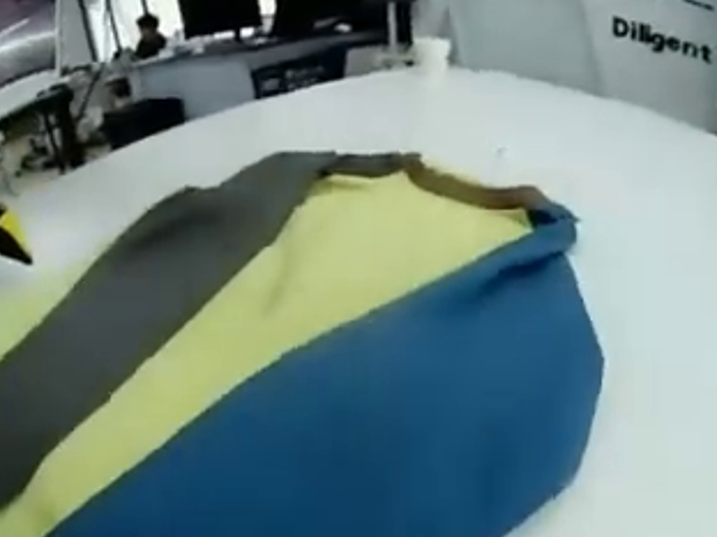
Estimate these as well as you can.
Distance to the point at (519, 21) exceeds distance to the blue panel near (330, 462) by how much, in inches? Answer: 39.3 inches
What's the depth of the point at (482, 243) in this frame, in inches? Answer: 12.2 inches
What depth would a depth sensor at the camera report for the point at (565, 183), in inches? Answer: 16.9 inches
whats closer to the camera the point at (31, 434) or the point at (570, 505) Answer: The point at (570, 505)
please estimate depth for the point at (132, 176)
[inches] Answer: 20.6 inches
